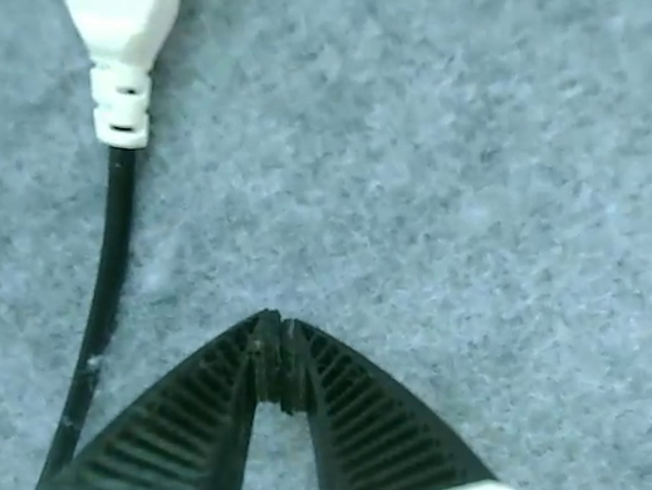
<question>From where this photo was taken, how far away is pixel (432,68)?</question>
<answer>About 0.113 meters.</answer>
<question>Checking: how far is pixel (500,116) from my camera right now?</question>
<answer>About 0.114 meters.</answer>
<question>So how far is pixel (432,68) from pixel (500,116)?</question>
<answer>About 0.017 meters.</answer>
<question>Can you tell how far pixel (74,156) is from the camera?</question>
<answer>About 0.124 meters.</answer>
